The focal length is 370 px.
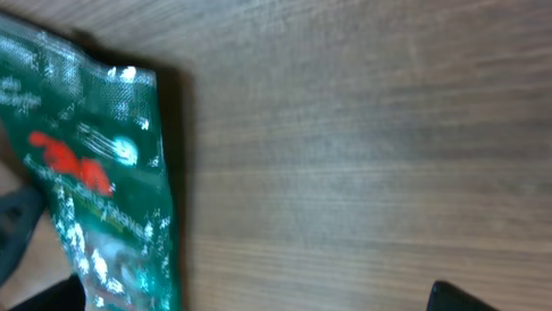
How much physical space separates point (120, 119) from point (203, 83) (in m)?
0.052

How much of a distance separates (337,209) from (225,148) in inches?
2.18

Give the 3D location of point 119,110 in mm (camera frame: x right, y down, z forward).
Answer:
(-73, -21, 168)

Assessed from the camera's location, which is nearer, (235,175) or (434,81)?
(434,81)

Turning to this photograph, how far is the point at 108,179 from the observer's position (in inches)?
8.07

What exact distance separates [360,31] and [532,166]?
0.063 metres

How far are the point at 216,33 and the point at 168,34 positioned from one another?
0.075 ft

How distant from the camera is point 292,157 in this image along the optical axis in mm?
149

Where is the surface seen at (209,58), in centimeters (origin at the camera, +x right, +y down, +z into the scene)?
(-2.5, -3.7, 13.9)

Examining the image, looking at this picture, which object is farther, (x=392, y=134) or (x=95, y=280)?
(x=95, y=280)

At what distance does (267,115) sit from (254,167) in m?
0.029

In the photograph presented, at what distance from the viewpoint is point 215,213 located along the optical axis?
0.642ft

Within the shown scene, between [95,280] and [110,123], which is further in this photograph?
[95,280]

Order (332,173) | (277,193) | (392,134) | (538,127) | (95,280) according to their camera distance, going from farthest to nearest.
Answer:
(95,280), (277,193), (332,173), (392,134), (538,127)

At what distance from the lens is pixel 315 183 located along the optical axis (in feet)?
0.496

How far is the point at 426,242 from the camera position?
0.469 feet

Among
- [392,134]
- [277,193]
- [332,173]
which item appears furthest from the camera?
[277,193]

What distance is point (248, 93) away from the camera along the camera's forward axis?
0.462 ft

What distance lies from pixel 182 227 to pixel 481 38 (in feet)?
0.588

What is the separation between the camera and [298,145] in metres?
0.144

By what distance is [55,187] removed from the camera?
0.242m

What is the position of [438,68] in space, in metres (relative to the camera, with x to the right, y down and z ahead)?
(0.046, -0.024, 0.106)

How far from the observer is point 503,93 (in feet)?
0.337
